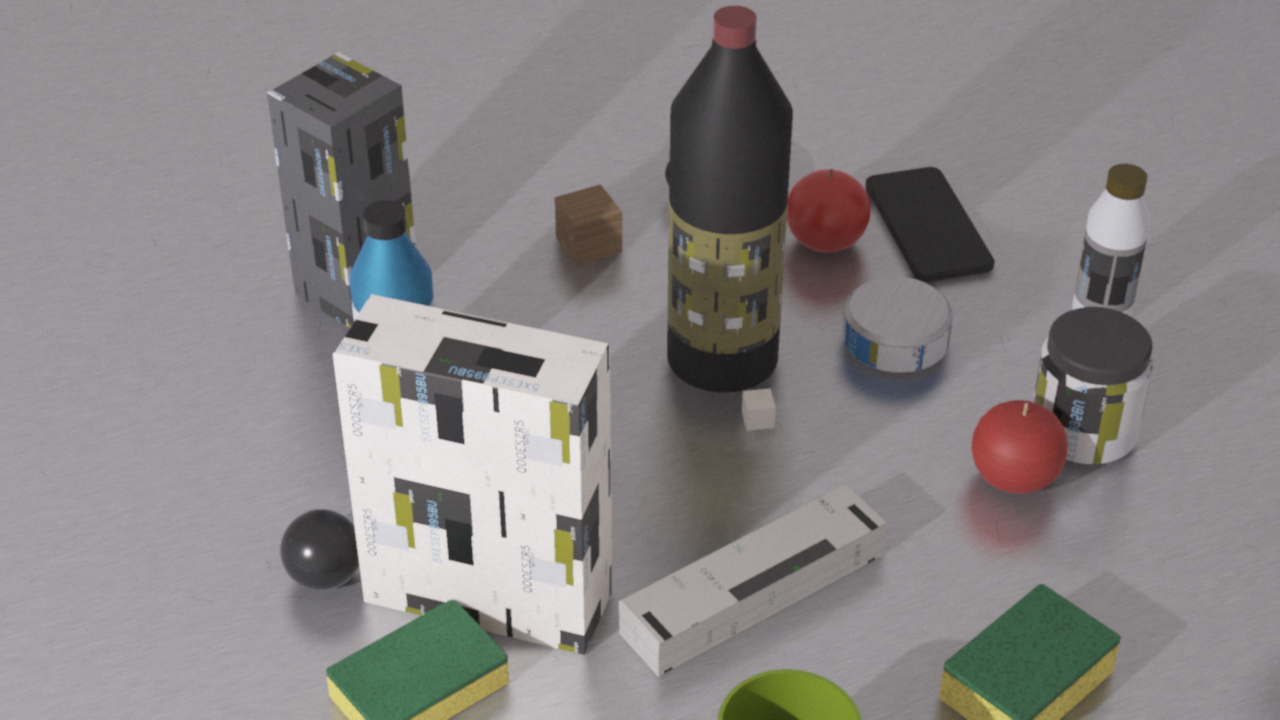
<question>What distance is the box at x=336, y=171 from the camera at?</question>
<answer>~1.57 m.</answer>
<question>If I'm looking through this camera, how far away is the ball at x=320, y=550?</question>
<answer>~1.43 m.</answer>
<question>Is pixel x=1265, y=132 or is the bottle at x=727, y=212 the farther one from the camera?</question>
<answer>Pixel x=1265, y=132.</answer>
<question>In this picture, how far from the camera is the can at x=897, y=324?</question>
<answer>~1.63 m.</answer>
